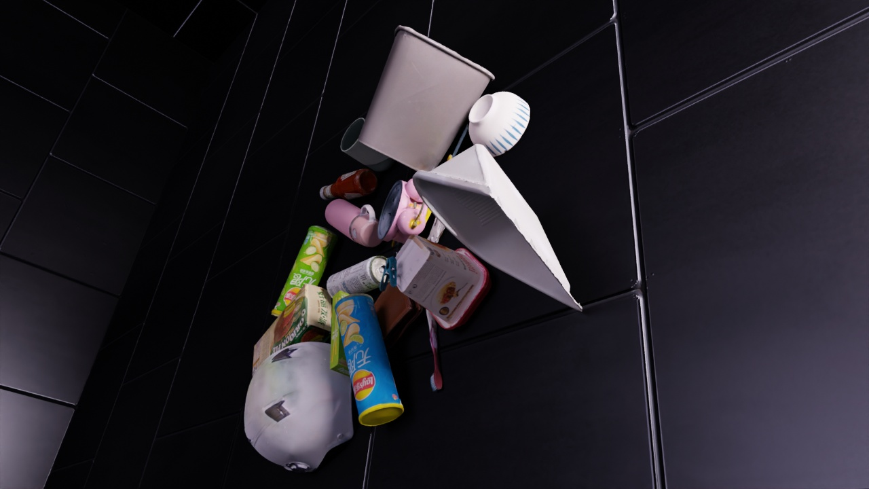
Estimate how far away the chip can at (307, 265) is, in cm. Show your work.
Edges: (317, 225), (276, 316)
Real span across the line of sight ≈ 22.1 cm
Span in the image = sqrt((317 - 276)^2 + (316 - 225)^2) = 100 px
Focal length ≈ 620 px
Depth = focal length * real span / span in the image = 620 * 22.1 / 100 = 137.0 cm
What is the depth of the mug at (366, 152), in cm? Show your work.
Edges: (351, 123), (383, 171)
Real span across the line of sight ≈ 12.6 cm
Span in the image = sqrt((383 - 351)^2 + (171 - 123)^2) = 58 px
Depth = focal length * real span / span in the image = 620 * 12.6 / 58 = 134.7 cm
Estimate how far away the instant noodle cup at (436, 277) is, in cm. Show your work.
Edges: (403, 244), (476, 306)
Real span across the line of sight ≈ 14.9 cm
Span in the image = sqrt((476 - 403)^2 + (306 - 244)^2) = 96 px
Depth = focal length * real span / span in the image = 620 * 14.9 / 96 = 96.2 cm
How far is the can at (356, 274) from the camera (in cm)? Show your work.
Edges: (326, 289), (387, 262)
Real span across the line of sight ≈ 12.9 cm
Span in the image = sqrt((387 - 326)^2 + (289 - 262)^2) = 67 px
Depth = focal length * real span / span in the image = 620 * 12.9 / 67 = 119.4 cm
